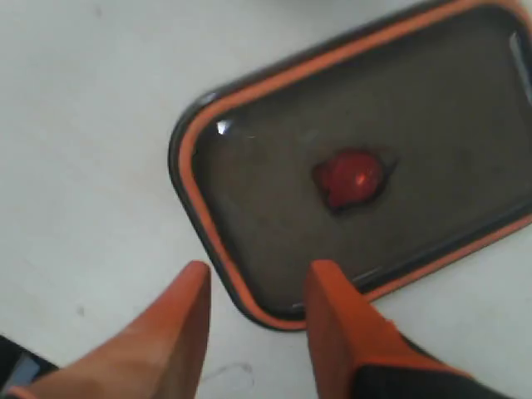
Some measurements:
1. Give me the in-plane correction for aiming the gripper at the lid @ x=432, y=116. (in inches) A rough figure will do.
Right: 4 in / up: 1 in
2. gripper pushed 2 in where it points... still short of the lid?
Yes
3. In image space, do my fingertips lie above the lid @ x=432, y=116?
No
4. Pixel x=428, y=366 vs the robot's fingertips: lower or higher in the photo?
Lower
